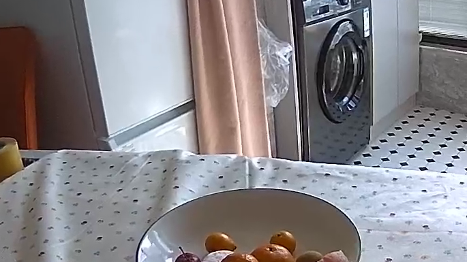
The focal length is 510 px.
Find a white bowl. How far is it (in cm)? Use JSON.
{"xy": [249, 214], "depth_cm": 53.3}
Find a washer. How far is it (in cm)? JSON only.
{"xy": [333, 11], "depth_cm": 191.5}
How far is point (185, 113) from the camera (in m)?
1.472
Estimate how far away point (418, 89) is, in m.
2.760
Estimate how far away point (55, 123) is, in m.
1.391
